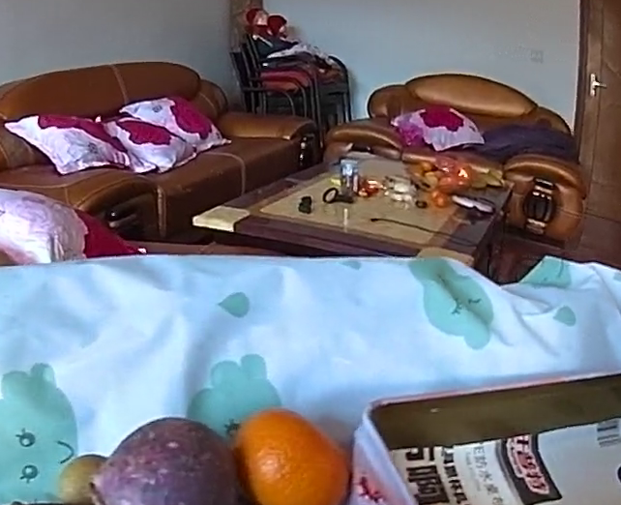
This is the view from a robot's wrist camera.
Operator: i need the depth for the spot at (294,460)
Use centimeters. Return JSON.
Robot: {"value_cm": 19.8}
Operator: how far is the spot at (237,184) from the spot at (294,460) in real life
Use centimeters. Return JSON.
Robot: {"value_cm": 267.8}
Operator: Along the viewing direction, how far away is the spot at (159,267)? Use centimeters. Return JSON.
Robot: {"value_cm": 27.9}
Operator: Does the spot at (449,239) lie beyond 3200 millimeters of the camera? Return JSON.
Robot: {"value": false}
